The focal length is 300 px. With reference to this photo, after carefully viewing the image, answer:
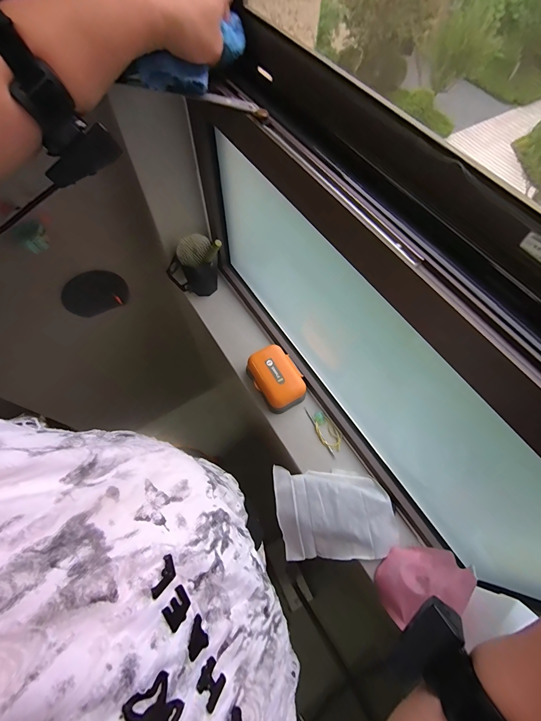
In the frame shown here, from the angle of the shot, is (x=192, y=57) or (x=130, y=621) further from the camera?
(x=192, y=57)

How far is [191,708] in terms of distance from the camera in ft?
0.571

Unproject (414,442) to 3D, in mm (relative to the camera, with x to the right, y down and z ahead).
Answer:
(268, 153, 567)

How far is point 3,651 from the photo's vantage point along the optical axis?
123 millimetres

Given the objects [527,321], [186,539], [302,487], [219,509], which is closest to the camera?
[186,539]

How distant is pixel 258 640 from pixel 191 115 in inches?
24.48

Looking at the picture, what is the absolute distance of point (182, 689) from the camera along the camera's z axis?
0.175 metres

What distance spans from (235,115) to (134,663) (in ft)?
1.979

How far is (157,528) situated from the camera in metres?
0.213

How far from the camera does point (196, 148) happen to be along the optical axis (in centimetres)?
49.1

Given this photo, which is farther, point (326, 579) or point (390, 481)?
point (326, 579)

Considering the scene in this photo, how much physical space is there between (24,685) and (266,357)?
497 mm

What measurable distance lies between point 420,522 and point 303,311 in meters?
0.440

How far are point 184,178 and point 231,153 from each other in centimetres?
9.2

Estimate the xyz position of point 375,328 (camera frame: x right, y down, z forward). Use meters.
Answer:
(0.212, -0.064, 0.615)

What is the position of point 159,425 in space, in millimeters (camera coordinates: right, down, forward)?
(-561, 326, 1536)

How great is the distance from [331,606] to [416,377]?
3.472 feet

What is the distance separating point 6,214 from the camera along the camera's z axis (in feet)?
1.581

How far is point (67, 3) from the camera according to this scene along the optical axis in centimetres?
22.4

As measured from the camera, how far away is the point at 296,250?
2.051 feet

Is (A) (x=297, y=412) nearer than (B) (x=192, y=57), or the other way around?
(B) (x=192, y=57)

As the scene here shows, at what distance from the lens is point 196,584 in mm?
215

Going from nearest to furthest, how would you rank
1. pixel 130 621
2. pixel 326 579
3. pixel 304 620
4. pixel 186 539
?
1. pixel 130 621
2. pixel 186 539
3. pixel 304 620
4. pixel 326 579
